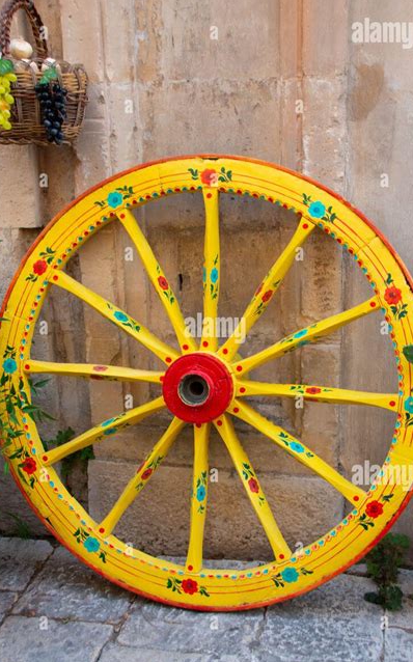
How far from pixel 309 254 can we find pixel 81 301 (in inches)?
36.6

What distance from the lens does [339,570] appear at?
2.47 meters

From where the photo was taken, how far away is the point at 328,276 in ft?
8.66

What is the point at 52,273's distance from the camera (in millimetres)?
2686

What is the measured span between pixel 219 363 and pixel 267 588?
78cm

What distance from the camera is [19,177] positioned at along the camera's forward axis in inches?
112

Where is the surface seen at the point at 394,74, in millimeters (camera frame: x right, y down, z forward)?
(626, -853, 2539)

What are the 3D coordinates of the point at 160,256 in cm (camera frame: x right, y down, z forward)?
(-17, -28, 284)

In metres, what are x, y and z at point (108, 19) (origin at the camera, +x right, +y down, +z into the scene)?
(-0.34, -1.07, 2.65)

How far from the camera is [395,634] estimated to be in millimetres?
2467

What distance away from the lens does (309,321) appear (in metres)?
2.68

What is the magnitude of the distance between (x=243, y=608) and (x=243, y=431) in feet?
2.09

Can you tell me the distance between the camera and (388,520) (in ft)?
7.92

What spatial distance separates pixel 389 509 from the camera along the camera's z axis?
7.90 ft

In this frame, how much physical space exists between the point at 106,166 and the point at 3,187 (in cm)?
42

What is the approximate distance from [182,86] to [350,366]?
1.16 meters

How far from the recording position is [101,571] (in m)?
2.70

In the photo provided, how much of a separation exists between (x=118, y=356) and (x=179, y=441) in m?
0.40

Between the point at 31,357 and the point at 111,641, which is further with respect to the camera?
the point at 31,357
